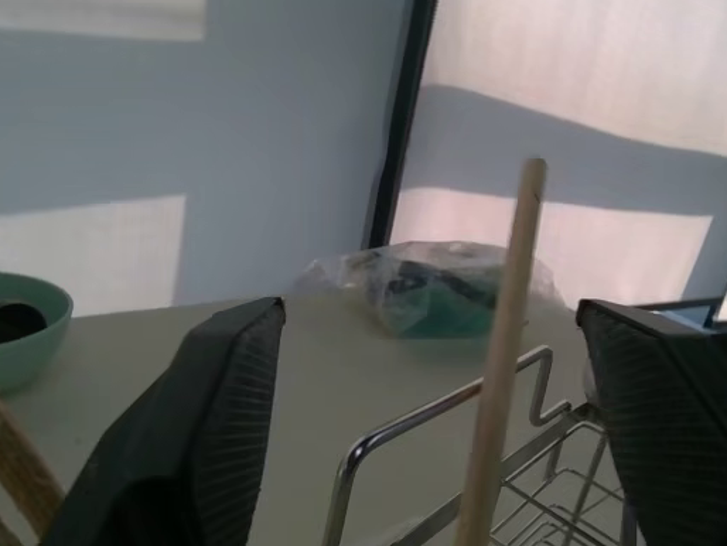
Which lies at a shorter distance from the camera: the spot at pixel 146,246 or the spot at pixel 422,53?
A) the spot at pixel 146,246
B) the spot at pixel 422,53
A)
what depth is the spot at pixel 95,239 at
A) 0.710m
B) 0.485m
A)
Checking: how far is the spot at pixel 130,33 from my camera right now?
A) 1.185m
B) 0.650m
B)
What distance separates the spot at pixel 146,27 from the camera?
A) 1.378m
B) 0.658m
B)
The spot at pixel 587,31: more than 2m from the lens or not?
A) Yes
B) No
B)
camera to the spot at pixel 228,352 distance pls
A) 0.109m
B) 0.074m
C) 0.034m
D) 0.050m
B)
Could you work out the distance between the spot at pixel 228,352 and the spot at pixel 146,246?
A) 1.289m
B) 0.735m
B)
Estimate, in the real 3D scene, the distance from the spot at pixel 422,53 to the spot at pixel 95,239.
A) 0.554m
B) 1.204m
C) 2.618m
A)
